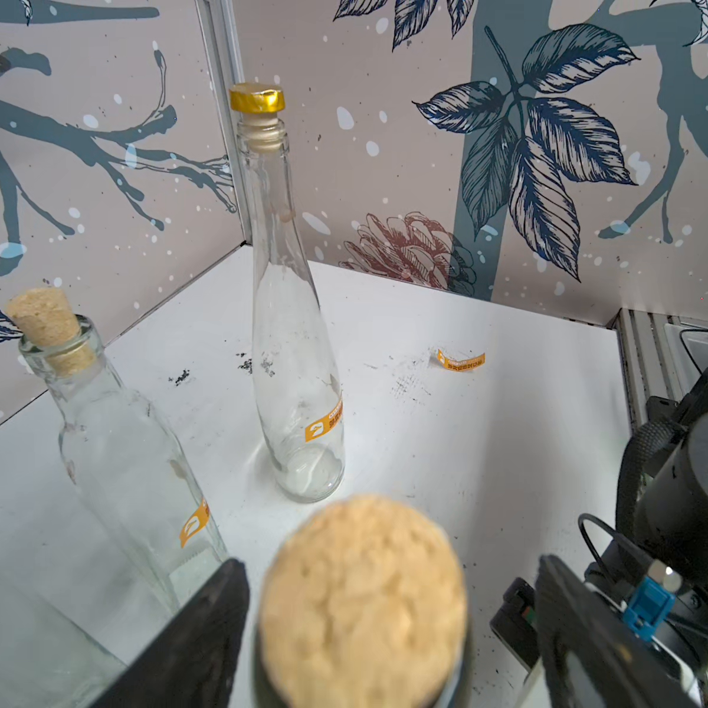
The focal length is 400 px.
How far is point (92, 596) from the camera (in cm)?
33.9
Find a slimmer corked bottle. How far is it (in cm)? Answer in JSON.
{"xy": [295, 367], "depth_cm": 30.7}
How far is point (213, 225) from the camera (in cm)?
76.6
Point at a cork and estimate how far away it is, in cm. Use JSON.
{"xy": [39, 311], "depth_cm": 17.3}
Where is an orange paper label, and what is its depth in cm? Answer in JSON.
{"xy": [460, 364], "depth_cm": 55.9}
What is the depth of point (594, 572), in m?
0.22
